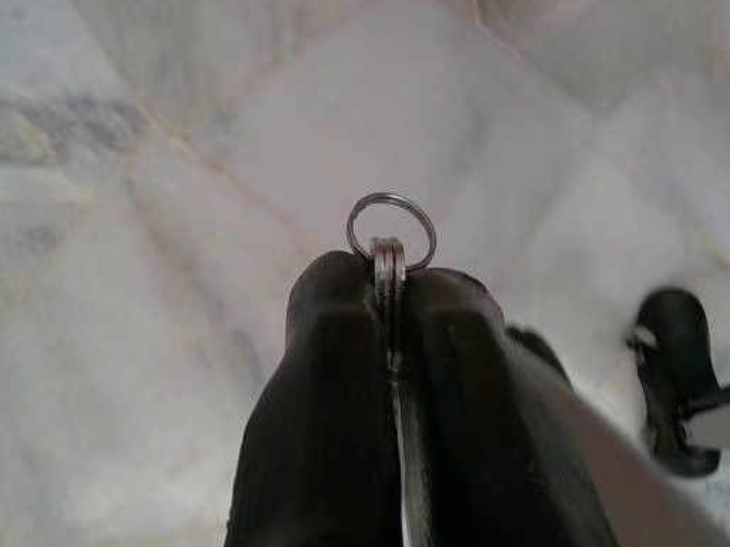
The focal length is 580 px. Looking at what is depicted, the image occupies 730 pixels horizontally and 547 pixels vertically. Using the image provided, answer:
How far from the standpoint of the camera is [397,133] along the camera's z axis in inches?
24.32

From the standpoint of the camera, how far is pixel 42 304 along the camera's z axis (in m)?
0.638

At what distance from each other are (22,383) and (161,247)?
0.228 m

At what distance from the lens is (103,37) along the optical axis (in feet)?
2.019

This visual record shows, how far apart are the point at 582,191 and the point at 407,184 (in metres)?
0.187

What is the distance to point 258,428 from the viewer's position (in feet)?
0.218

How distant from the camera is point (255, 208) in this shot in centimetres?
62.4

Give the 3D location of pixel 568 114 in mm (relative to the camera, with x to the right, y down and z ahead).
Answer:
(217, -170, 618)

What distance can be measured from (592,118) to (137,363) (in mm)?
563

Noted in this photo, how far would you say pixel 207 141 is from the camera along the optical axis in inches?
24.42

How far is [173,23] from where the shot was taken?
61.4cm

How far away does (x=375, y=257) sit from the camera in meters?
0.091

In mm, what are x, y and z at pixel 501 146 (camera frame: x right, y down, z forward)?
(145, -137, 619)

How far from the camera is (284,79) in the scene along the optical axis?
615 millimetres

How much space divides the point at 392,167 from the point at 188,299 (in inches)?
10.48

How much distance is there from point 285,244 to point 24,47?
36.5 cm

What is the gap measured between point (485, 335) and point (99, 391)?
66.0 centimetres

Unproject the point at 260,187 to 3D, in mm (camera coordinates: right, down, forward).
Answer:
(-114, -94, 622)
